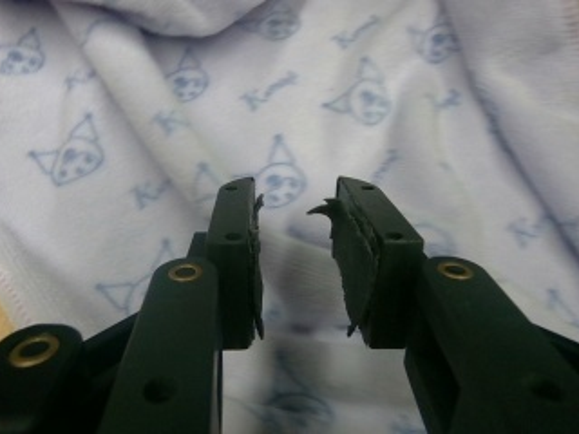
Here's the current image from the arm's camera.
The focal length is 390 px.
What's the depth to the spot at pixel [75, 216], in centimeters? 13.3cm
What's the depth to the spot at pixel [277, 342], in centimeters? 11.6cm
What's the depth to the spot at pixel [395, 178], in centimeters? 15.3cm
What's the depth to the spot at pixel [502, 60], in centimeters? 17.2cm
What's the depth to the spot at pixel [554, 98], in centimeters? 16.6cm
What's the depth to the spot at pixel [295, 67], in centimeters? 16.3cm
